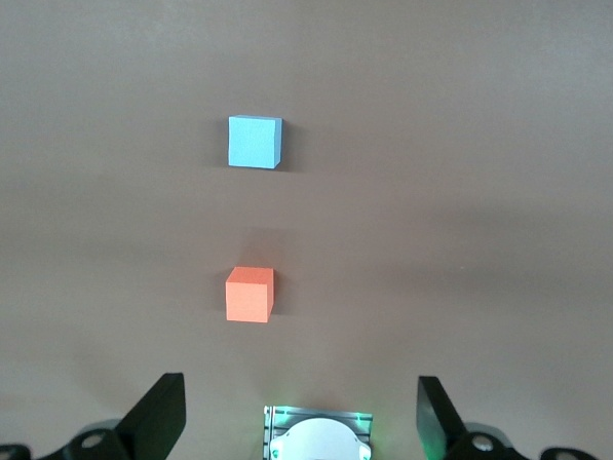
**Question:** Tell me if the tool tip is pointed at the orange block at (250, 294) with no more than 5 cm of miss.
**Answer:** no

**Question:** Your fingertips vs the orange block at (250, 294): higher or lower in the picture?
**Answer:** lower

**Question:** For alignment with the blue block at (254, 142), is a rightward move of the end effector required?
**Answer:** no

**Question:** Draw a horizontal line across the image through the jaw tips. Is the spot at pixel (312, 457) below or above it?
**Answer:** below

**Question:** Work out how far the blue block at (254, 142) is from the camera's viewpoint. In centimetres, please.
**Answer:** 50.0

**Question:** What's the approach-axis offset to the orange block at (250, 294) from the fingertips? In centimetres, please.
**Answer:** 40.7

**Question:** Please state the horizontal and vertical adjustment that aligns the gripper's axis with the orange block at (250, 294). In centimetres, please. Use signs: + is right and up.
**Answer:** -10.3, -6.6

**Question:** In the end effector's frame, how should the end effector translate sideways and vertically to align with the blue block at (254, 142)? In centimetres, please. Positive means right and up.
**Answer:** -8.3, 14.3

